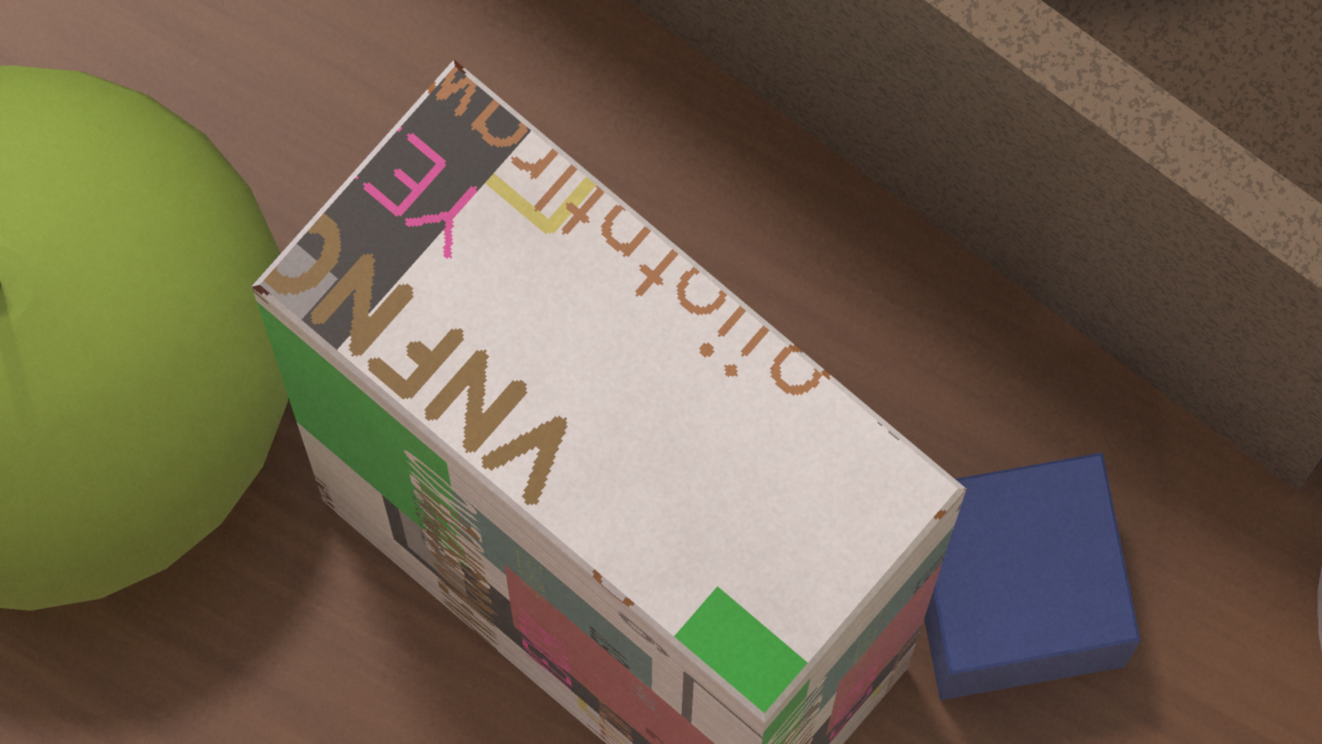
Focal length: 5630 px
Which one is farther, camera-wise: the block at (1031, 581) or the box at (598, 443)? block
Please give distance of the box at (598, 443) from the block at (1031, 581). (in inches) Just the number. 6.0
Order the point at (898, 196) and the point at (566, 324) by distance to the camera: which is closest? point at (566, 324)
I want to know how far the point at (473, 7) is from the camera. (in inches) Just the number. 35.9
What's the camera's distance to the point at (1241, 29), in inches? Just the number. 35.8
